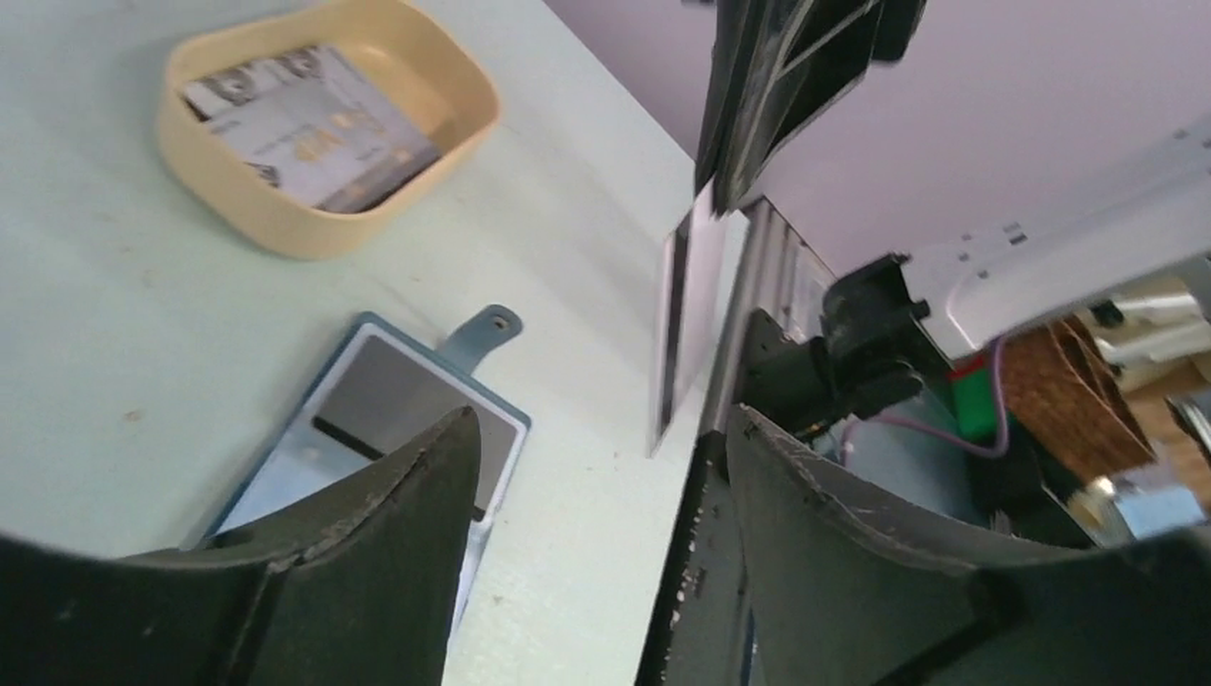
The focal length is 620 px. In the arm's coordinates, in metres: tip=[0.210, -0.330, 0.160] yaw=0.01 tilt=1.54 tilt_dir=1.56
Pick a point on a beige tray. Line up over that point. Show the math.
Beige tray: pixel (397, 46)
Spot straight below the gripper: (360, 574)
Gap right in the image ≈ -0.065 m, ignoring height (the point only appears right of the landing spot because of the viewpoint)
Gap up in the image ≈ 0.308 m
Image right, in the arm's axes = (cos(yaw), sin(yaw)) = (cos(0.01), sin(0.01)) = (1.000, 0.010)
Image up, in the arm's axes = (-sin(yaw), cos(yaw)) = (-0.010, 1.000)
Move = gap right × image right + gap up × image up = -0.065 × (1.000, 0.010) + 0.308 × (-0.010, 1.000) = (-0.068, 0.307) m
Target = tip + move = (0.210, -0.330) + (-0.068, 0.307) = (0.142, -0.023) m
Distance to move = √((-0.068)² + 0.307²) = 0.314 m
Already lined up (within 0.02 m)? 0.314 ≥ 0.02, so no
